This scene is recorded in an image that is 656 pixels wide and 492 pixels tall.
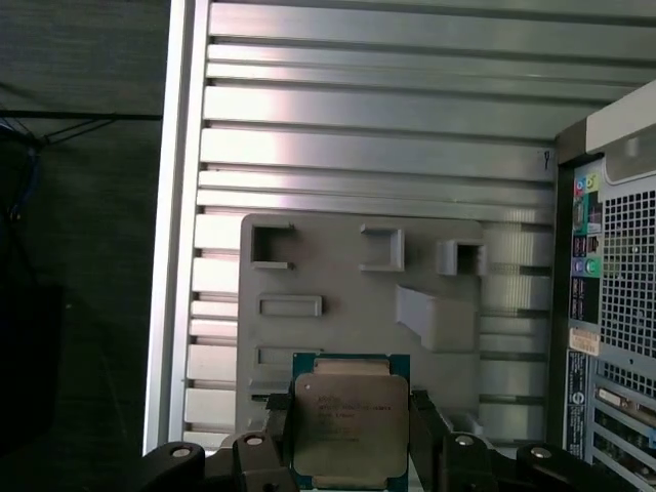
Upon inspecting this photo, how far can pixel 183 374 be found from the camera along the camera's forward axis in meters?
0.370

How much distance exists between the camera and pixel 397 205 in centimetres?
37.5

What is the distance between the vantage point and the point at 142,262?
1230 millimetres

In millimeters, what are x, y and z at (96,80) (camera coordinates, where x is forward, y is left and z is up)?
(1264, 719, 533)

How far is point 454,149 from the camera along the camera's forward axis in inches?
14.81

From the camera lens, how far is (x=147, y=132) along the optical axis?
1250 mm

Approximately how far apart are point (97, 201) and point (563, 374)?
4.256ft

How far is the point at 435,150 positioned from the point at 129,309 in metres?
1.128

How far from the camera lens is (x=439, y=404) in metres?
0.364

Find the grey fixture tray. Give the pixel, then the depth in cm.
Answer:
(337,308), 36.5 cm

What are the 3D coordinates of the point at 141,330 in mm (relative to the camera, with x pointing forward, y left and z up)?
(1220, 554, -242)

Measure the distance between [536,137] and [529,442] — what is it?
0.922ft

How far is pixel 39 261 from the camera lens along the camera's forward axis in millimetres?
1230

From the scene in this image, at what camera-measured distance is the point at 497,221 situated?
0.374 metres

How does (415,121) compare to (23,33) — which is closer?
(415,121)

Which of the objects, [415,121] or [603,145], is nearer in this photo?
[603,145]

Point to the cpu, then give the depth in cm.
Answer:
(349,404), 15.1 cm

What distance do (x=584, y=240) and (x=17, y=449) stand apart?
142.3cm

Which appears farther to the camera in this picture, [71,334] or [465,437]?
[71,334]

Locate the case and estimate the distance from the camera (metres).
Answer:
(624,296), 0.289 metres
